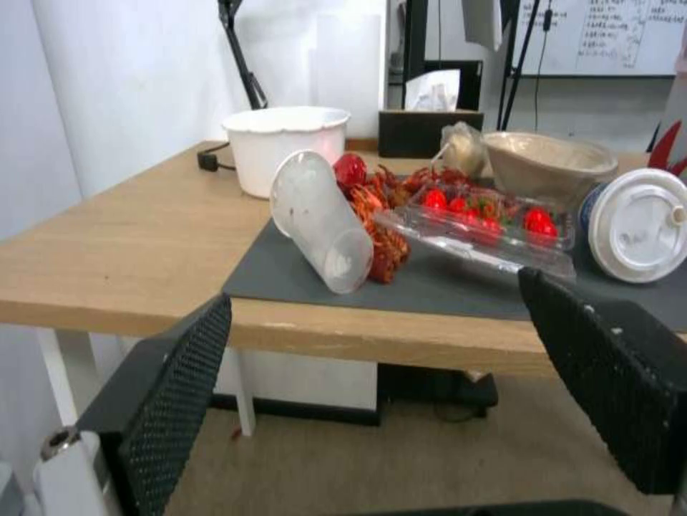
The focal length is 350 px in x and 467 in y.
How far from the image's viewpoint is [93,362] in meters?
0.501

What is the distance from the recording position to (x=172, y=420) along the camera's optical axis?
0.269ft

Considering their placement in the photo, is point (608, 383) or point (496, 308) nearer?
point (608, 383)

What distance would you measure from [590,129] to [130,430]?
331.4 centimetres

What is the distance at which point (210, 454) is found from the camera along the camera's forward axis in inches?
42.75

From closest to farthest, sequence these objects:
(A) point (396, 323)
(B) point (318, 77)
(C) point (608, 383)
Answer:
(C) point (608, 383)
(A) point (396, 323)
(B) point (318, 77)

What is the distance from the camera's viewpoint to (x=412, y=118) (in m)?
0.741

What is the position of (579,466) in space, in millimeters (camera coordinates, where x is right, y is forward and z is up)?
(720, 1065, -467)

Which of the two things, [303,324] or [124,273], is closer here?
[303,324]

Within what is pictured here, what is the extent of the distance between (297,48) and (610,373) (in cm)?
86.7

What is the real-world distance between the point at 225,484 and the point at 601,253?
1023mm

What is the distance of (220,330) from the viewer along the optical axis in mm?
106

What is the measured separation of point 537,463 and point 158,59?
137.7cm

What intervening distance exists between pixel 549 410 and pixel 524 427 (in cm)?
13.6

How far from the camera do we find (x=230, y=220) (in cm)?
51.0

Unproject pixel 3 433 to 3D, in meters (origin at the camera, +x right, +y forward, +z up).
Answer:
(-0.794, 0.797, -0.295)

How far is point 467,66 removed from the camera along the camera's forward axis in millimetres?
2384

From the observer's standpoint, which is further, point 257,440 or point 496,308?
point 257,440

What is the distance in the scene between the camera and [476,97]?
2460 millimetres

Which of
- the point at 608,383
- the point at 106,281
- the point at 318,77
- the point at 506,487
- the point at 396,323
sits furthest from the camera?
the point at 506,487

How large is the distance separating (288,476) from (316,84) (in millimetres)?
831

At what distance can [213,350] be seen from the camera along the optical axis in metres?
0.102

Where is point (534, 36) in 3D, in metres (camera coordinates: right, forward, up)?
(1.219, 2.227, 1.101)
